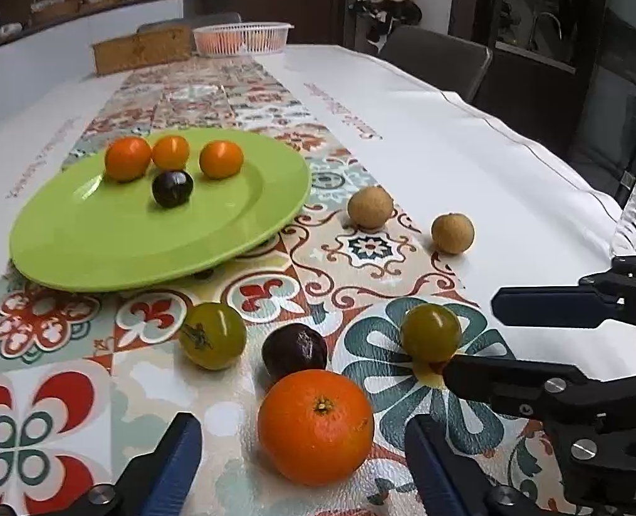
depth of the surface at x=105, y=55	79cm
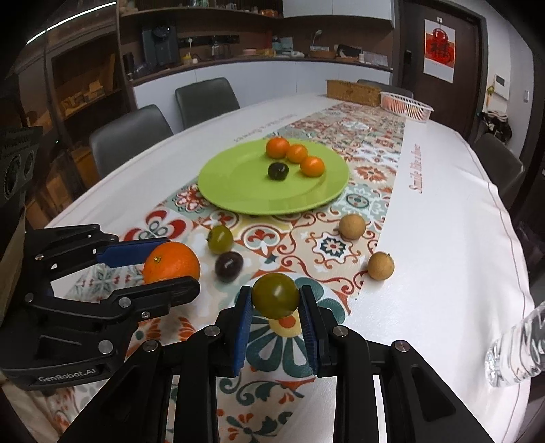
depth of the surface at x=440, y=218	23cm
